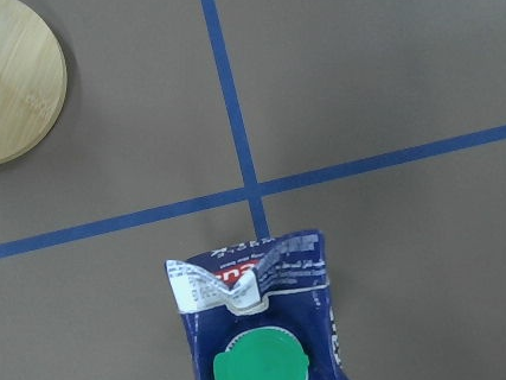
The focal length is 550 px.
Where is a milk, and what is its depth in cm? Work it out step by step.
Location: (263, 333)
Edges: (190, 346), (333, 319)
Apparent size = sqrt((333 - 190)^2 + (346 - 319)^2) = 146 px
Physical size: about 5.5 cm
Depth = focal length * physical size / apparent size = 550 * 5.5 / 146 = 20.7 cm
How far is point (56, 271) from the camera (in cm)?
40.0
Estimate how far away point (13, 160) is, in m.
0.403
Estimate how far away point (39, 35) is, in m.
0.396
